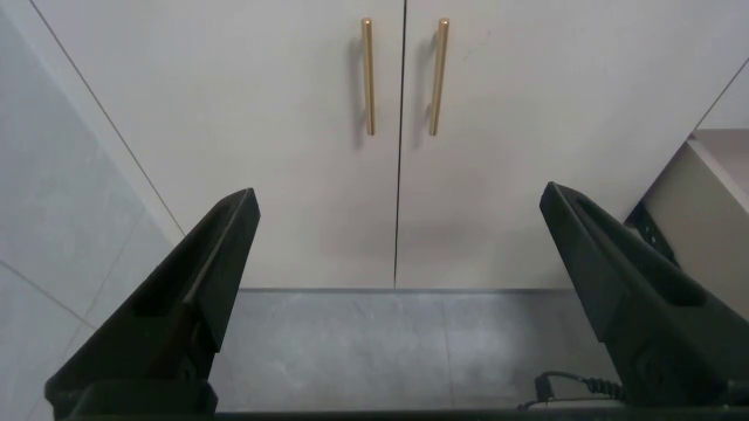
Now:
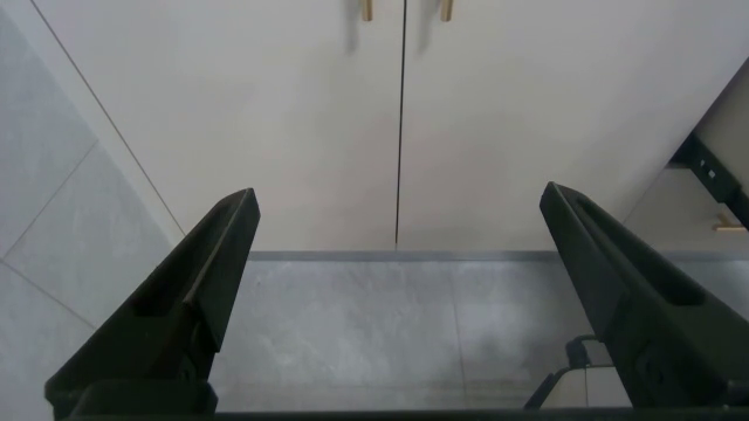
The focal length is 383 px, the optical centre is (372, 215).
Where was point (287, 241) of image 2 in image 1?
[300, 281]
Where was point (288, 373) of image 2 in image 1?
[301, 395]
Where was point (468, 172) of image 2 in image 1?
[455, 231]
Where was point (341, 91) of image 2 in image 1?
[349, 176]
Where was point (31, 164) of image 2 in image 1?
[100, 238]
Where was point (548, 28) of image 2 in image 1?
[516, 134]
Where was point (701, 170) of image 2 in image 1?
[646, 234]
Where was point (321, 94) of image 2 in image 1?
[333, 177]
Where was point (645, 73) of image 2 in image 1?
[597, 162]
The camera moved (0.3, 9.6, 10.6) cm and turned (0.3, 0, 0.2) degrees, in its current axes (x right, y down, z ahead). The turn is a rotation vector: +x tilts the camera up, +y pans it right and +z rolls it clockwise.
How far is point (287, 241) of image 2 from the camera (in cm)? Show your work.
Match in image 1: (300, 281)
Lens distortion: small
Corrected for the turn = (300, 281) rotated by (-0.3, 0, -0.2) degrees = (300, 283)
Disparity in y = 283 - 241 = 42 px
Pixels from centre = 283 - 215 = 68 px
Depth = (focal length * move down - pixels from centre * move ahead) / disparity = (383 * 9.6 - 68 * 10.6) / 42 = (3676.8 - 720.8) / 42 = 2956 / 42 = 70.4 cm
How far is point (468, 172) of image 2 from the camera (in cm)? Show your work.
Match in image 1: (455, 231)
Lens distortion: small
Corrected for the turn = (455, 231) rotated by (-0.3, 0, -0.2) degrees = (455, 233)
Disparity in y = 233 - 172 = 61 px
Pixels from centre = 233 - 215 = 18 px
Depth = (focal length * move down - pixels from centre * move ahead) / disparity = (383 * 9.6 - 18 * 10.6) / 61 = (3676.8 - 190.8) / 61 = 3486 / 61 = 57.1 cm
